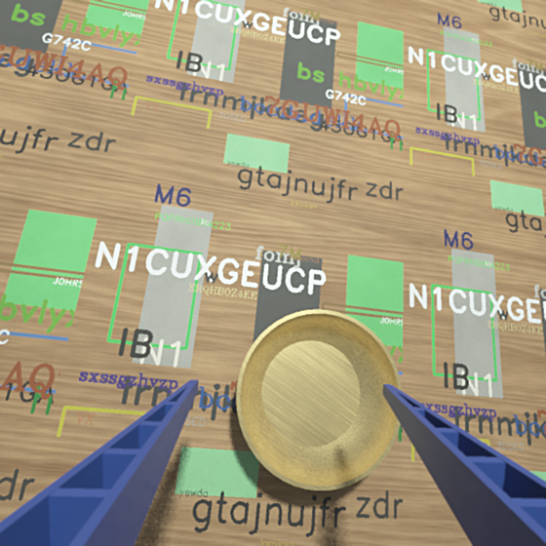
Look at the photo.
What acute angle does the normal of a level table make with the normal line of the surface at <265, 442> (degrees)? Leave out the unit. 51
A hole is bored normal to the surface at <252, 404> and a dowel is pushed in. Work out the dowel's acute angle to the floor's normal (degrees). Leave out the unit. 47
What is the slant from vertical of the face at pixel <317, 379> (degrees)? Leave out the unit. 90
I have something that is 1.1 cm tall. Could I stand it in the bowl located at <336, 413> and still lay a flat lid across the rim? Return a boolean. True
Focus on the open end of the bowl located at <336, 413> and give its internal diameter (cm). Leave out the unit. 8.2
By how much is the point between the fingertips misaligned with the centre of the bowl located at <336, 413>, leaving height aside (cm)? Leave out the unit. 2.4
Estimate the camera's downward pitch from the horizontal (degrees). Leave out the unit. 73
